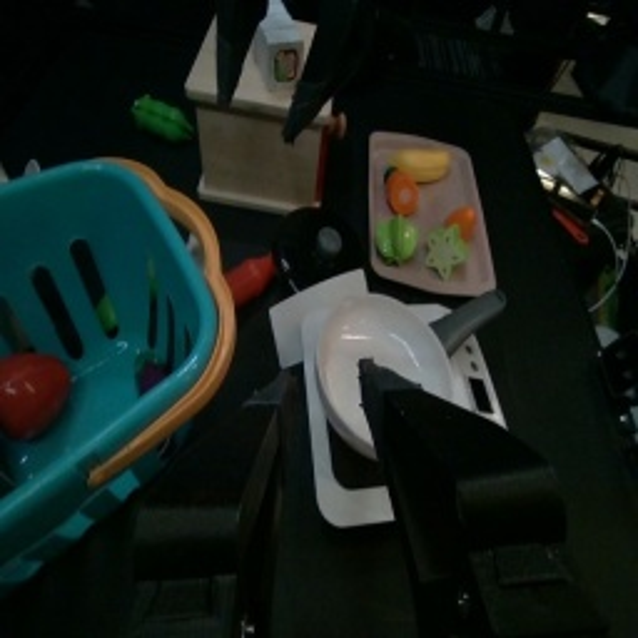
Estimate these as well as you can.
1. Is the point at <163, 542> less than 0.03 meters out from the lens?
No.
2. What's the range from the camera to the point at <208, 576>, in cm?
Its depth is about 6.9 centimeters.
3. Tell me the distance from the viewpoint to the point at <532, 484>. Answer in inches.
Estimated at 2.9 inches.
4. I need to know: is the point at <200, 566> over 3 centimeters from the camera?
Yes.
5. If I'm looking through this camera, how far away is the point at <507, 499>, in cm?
The camera is 7.2 centimeters from the point at <507, 499>.
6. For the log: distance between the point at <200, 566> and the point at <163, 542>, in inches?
I'd say 0.3 inches.
